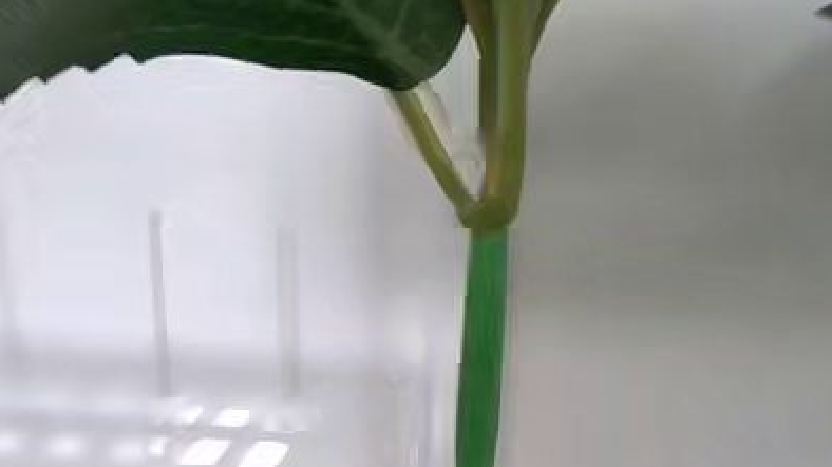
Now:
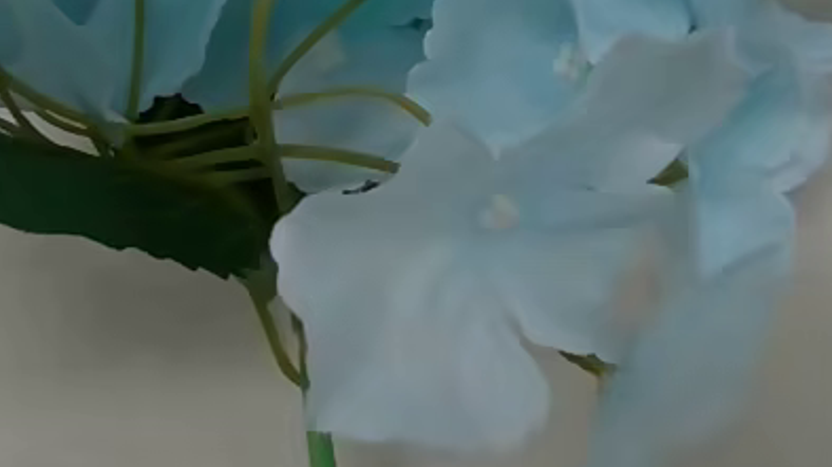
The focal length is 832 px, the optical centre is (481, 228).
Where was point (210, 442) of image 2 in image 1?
out of view
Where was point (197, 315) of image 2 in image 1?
out of view
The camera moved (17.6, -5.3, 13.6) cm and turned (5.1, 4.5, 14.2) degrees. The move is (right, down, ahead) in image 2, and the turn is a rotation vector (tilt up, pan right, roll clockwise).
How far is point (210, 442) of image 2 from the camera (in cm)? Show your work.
Same point in image 1: out of view, so can't triangulate
Depth ≈ 17.8 cm
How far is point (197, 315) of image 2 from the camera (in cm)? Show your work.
Same point in image 1: out of view, so can't triangulate
Depth ≈ 17.5 cm
